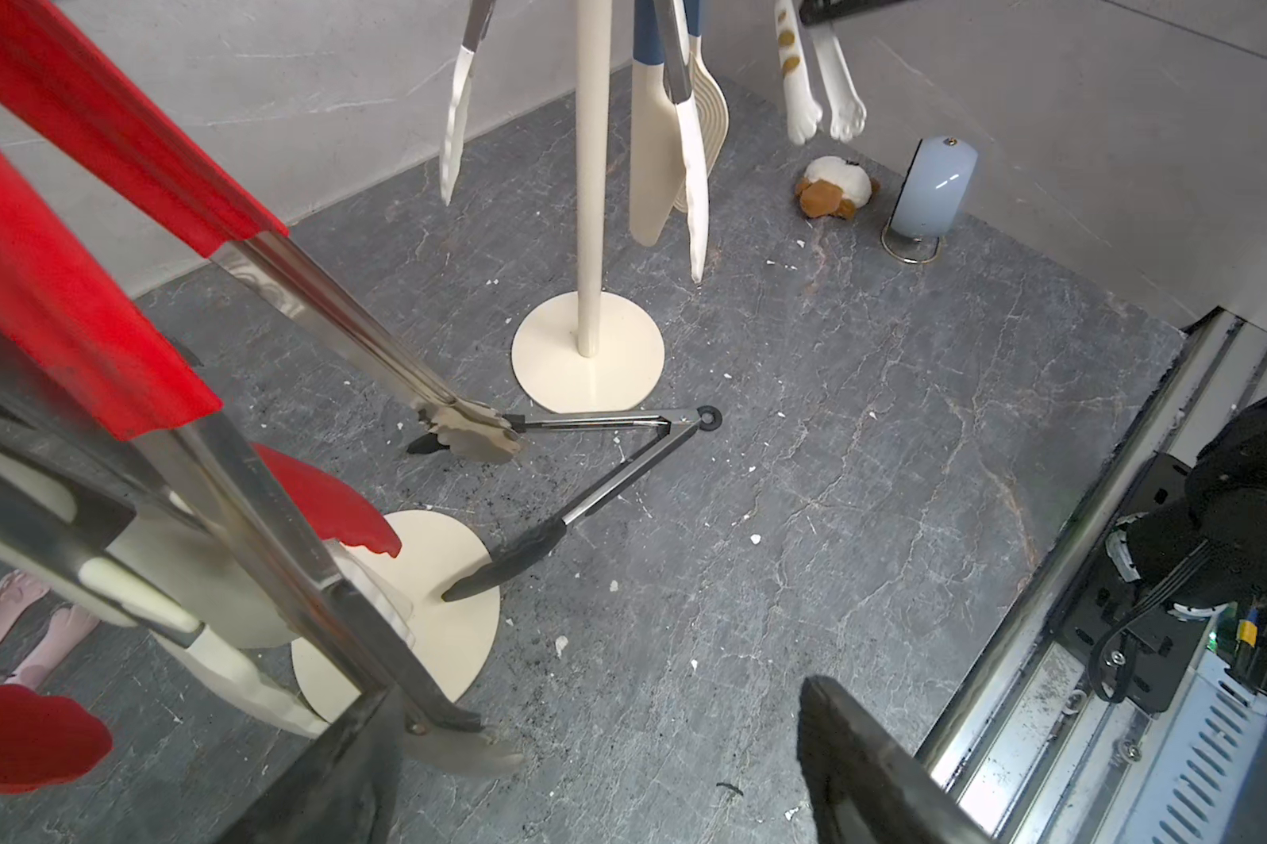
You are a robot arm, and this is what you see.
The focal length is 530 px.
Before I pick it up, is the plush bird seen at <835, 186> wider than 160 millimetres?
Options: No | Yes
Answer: No
